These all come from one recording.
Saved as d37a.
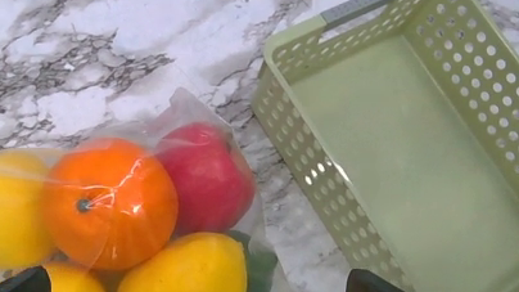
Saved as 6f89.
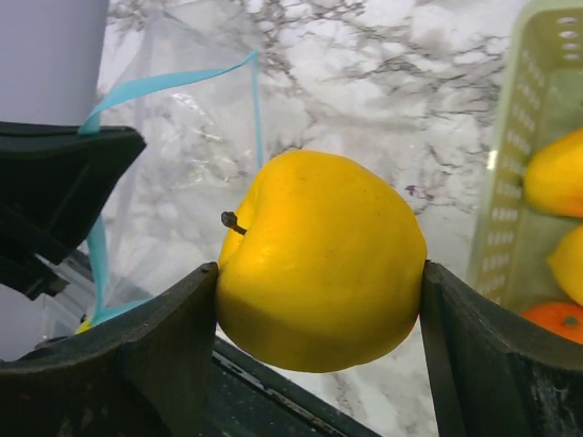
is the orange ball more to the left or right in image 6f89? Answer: right
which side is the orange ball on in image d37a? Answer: left
